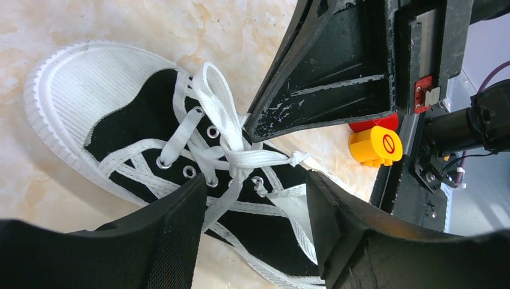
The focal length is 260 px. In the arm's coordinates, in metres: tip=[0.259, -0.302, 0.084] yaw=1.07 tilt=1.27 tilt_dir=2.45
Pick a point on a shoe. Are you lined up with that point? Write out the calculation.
Shoe: at (139, 123)
Going straight down, the gripper lands at: (254, 180)
Gap right in the image ≈ -0.065 m
Gap up in the image ≈ 0.029 m
Image right, in the arm's axes = (cos(yaw), sin(yaw)) = (cos(1.07), sin(1.07)) = (0.480, 0.877)
Image up, in the arm's axes = (-sin(yaw), cos(yaw)) = (-0.877, 0.480)
Move = gap right × image right + gap up × image up = -0.065 × (0.480, 0.877) + 0.029 × (-0.877, 0.480) = (-0.057, -0.043) m
Goal = tip + move = (0.259, -0.302) + (-0.057, -0.043) = (0.202, -0.345) m
Distance to move = √((-0.057)² + (-0.043)²) = 0.071 m
Lined up (within 0.02 m)? 0.071 ≥ 0.02, so no
